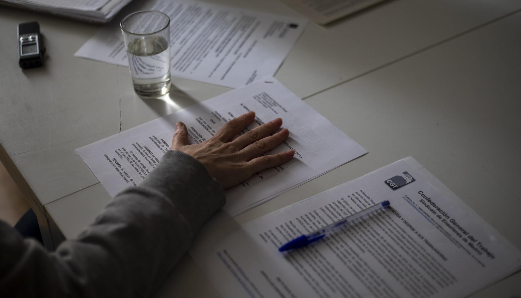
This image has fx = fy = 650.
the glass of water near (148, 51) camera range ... 34in
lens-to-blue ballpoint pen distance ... 28in
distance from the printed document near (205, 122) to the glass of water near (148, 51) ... 5in
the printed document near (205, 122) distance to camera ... 33in
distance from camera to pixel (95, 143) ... 32in
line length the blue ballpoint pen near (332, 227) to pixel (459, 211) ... 6in
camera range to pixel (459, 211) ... 29in
